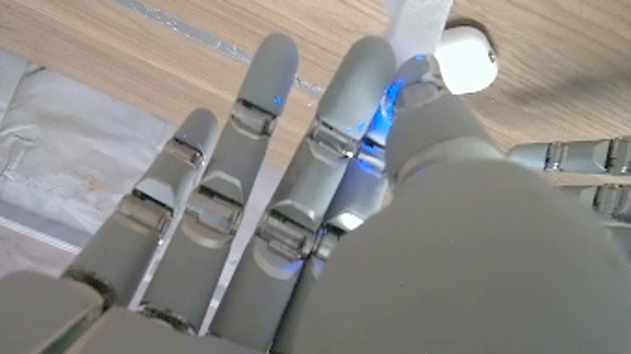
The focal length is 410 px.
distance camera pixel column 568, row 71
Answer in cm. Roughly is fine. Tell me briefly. Close to 27 cm.
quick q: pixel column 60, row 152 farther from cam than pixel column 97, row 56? Yes
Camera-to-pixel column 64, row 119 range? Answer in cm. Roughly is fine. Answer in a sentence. That's 53 cm.
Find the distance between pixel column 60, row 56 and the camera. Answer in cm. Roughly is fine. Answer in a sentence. I'd estimate 48 cm.
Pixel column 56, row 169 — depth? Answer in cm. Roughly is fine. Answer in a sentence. I'd estimate 51 cm.
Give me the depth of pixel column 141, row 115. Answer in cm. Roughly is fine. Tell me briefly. Looks like 57 cm.
